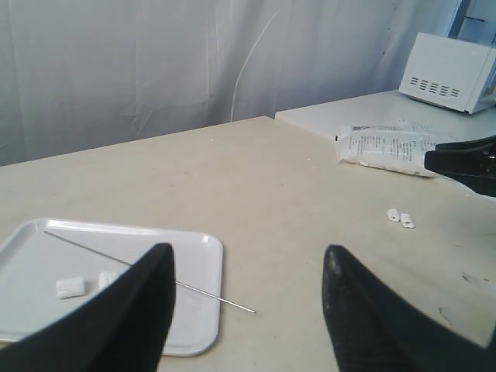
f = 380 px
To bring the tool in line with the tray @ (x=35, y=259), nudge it left.
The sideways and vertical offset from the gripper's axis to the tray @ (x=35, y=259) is 0.249 metres to the left and 0.185 metres down.
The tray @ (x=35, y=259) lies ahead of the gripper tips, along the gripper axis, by 0.283 metres.
